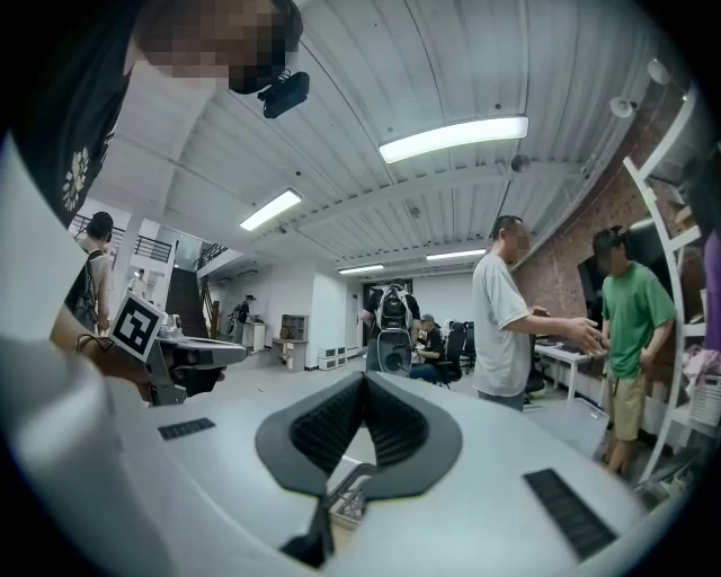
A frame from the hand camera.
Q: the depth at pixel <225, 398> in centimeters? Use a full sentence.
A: Pixel <225, 398> sits 176 cm from the camera.
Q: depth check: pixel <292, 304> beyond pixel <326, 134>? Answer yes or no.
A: Yes
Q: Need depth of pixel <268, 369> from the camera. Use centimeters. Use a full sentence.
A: The range from the camera to pixel <268, 369> is 334 cm.
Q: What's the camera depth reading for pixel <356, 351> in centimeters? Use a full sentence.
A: Looking through the camera, pixel <356, 351> is about 537 cm away.
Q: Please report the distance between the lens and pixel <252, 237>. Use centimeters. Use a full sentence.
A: In this image, the depth of pixel <252, 237> is roughly 319 cm.
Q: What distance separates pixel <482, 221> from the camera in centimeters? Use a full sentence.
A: Along the camera's viewing axis, pixel <482, 221> is 259 cm out.
